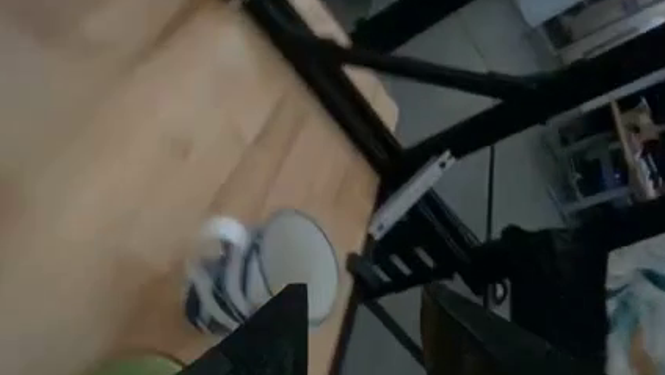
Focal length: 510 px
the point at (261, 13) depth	63.3 cm
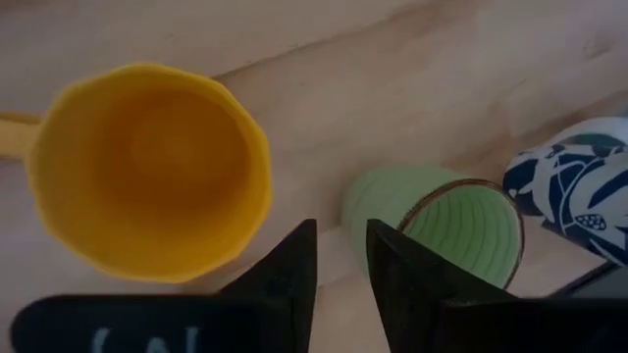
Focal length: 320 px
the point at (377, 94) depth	24.4 cm
